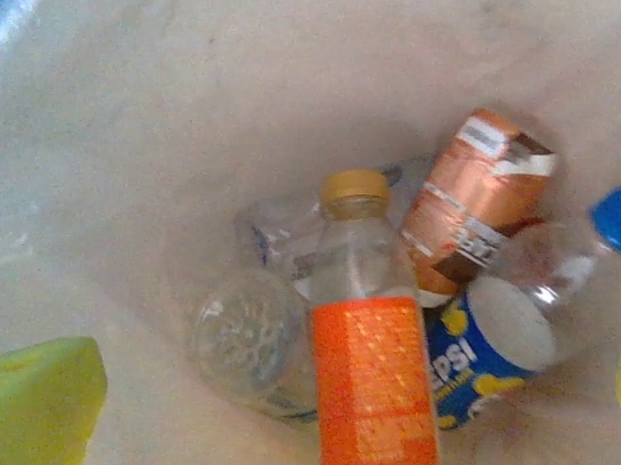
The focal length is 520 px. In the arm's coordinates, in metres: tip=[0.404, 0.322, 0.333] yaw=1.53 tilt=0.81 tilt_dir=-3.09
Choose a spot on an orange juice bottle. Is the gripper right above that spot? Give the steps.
Orange juice bottle: pixel (373, 401)
Going straight down, the gripper lands at: (389, 357)
Gap right in the picture: about -0.007 m
Gap up in the picture: about -0.018 m
Picture right, in the arm's axes = (cos(yaw), sin(yaw)) = (cos(1.53), sin(1.53)) = (0.041, 0.999)
Picture up, in the arm's axes = (-sin(yaw), cos(yaw)) = (-0.999, 0.041)
Move = gap right * picture right + gap up * picture up = -0.007 * (0.041, 0.999) + (-0.018) * (-0.999, 0.041) = (0.018, -0.008) m
Target = tip + move = (0.404, 0.322) + (0.018, -0.008) = (0.422, 0.314) m
Distance to move = sqrt(0.018^2 + (-0.008)^2) = 0.01970 m
Lined up (within 0.02 m)? 0.01970 < 0.02, so yes
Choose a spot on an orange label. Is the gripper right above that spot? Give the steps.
Orange label: pixel (377, 428)
Going straight down, the gripper lands at: (389, 357)
Gap right in the picture: about -0.006 m
Gap up in the picture: about -0.029 m
Picture right, in the arm's axes = (cos(yaw), sin(yaw)) = (cos(1.53), sin(1.53)) = (0.041, 0.999)
Picture up, in the arm's axes = (-sin(yaw), cos(yaw)) = (-0.999, 0.041)
Move = gap right * picture right + gap up * picture up = -0.006 * (0.041, 0.999) + (-0.029) * (-0.999, 0.041) = (0.029, -0.007) m
Target = tip + move = (0.404, 0.322) + (0.029, -0.007) = (0.433, 0.315) m
Distance to move = sqrt(0.029^2 + (-0.007)^2) = 0.030 m
Lined up (within 0.02 m)? 0.030 >= 0.02, so no
